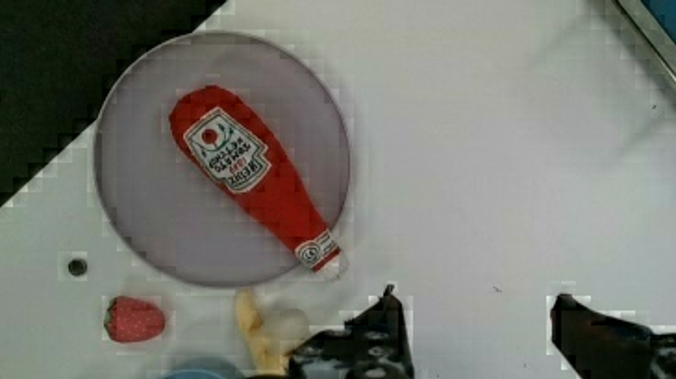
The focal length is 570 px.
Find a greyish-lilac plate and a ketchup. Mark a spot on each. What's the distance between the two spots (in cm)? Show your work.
Greyish-lilac plate: at (154, 209), depth ≈ 54.4 cm
Ketchup: at (250, 180), depth ≈ 51.9 cm
Offset in the image plane ≈ 10.0 cm
Depth offset = 54.4 - 51.9 = 2.5 cm
Straight-line distance = sqrt(offset in the image plane^2 + depth offset^2) = sqrt(10.0^2 + 2.5^2) = 10.3 cm
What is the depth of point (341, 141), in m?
0.548
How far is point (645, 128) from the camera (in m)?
0.565
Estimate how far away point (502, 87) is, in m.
0.556
